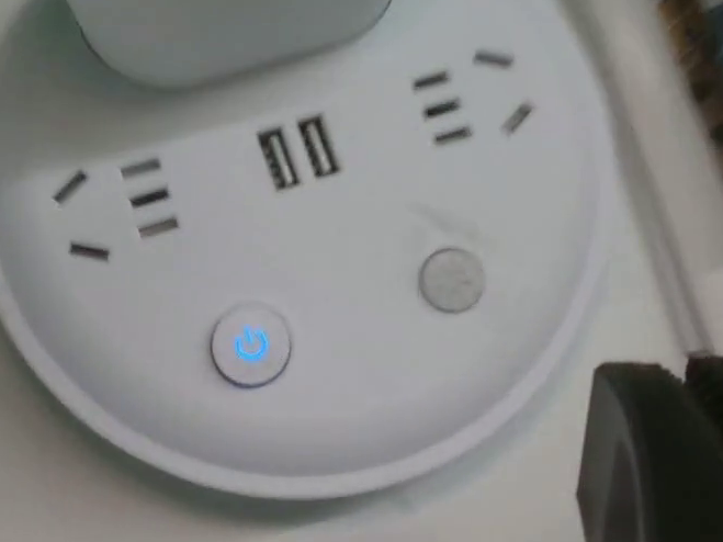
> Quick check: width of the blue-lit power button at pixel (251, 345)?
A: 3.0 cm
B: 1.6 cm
B
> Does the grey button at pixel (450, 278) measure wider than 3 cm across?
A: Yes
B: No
B
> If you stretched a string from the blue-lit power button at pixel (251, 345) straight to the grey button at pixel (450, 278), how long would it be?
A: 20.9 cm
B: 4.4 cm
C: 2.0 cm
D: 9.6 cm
B
